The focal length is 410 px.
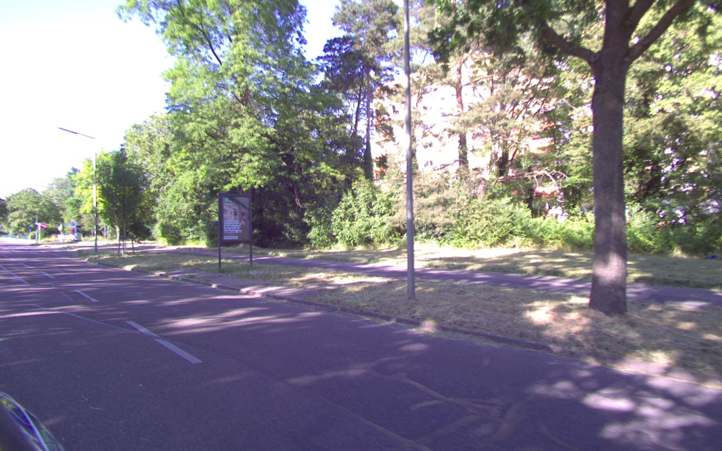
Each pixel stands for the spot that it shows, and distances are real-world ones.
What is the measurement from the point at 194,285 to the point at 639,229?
19857 millimetres

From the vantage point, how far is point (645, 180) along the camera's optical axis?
2107 centimetres

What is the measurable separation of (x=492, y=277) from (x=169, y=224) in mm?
35708

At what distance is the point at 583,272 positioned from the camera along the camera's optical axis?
12159 millimetres

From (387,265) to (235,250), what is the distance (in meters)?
14.2

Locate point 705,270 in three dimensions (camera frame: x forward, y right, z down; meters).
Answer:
(11.91, 9.98, 1.27)

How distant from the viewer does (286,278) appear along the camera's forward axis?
12915 millimetres

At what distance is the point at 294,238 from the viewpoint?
95.3 feet

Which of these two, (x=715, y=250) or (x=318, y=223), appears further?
(x=318, y=223)

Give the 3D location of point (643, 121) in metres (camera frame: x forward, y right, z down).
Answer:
(18.03, 12.45, -4.43)

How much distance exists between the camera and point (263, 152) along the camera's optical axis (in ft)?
80.0

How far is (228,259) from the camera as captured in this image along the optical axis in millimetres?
21166

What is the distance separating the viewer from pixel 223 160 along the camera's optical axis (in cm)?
2991

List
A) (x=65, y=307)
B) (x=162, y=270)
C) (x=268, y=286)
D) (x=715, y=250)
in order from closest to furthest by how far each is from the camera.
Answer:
(x=65, y=307), (x=268, y=286), (x=162, y=270), (x=715, y=250)

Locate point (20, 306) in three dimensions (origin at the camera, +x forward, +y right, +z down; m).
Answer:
(8.14, -6.91, 1.60)

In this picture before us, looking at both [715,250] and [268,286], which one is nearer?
[268,286]

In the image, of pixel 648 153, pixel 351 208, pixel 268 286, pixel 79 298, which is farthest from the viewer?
pixel 351 208

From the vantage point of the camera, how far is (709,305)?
7772 mm

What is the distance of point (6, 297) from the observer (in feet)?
30.4

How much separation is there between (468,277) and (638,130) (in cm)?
1194

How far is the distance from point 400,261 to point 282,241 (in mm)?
15197

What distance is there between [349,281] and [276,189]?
2165 centimetres
